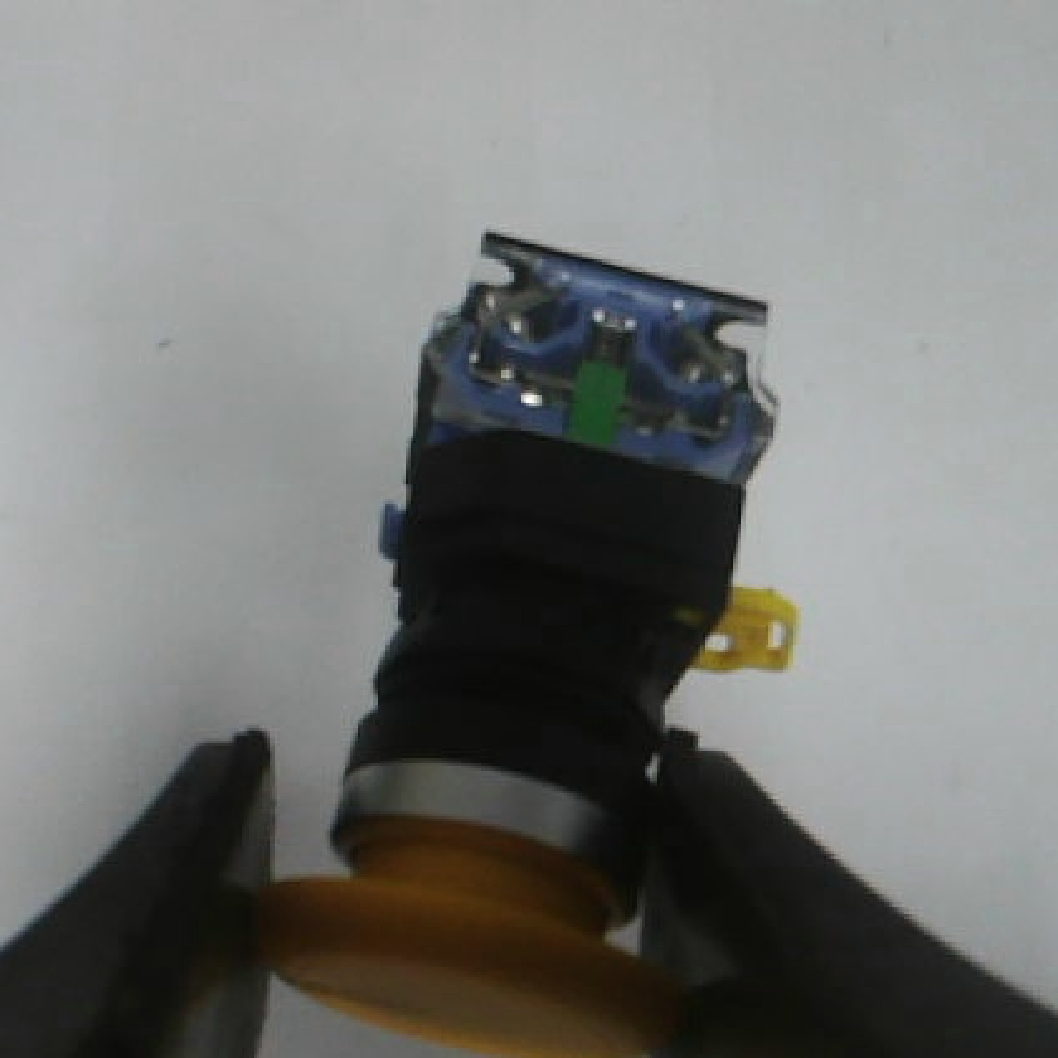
In the real world, the longest dimension of the yellow cap at (457, 938) is about 3.5 centimetres.
From the viewpoint of this photo, the yellow cap at (457, 938) is 9.6 centimetres away.
